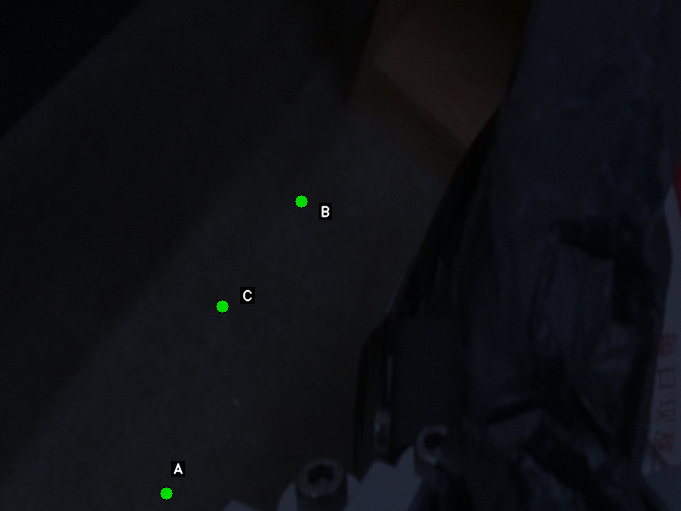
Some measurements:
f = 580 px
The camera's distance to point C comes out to 57.6 cm.
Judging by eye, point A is 50.2 cm from the camera.
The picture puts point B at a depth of 64.2 cm.
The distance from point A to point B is 26.0 cm.
